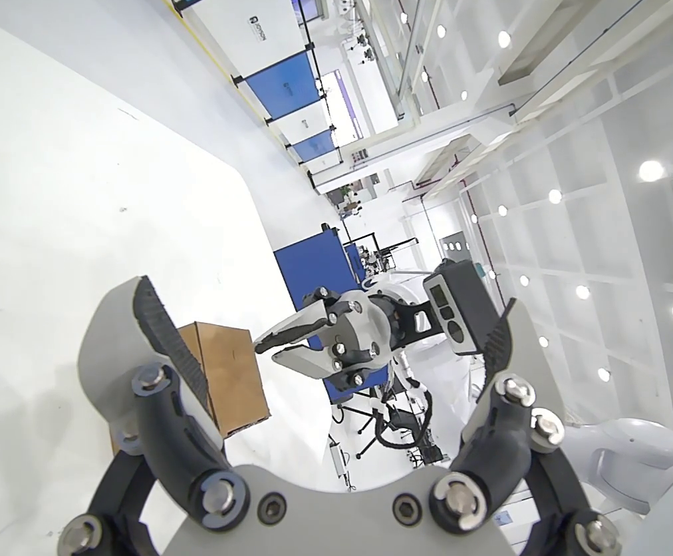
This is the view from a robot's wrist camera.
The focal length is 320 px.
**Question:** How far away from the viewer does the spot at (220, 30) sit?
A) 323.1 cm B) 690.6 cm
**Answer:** A

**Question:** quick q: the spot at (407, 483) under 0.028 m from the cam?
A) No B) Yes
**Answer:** A

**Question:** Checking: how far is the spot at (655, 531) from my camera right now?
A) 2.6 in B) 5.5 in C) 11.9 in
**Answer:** C

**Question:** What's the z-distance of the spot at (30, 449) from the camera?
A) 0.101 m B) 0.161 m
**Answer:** B

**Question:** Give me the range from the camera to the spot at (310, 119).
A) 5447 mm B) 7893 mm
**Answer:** A

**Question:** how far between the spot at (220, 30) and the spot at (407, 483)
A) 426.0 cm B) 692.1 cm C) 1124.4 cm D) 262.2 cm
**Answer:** A

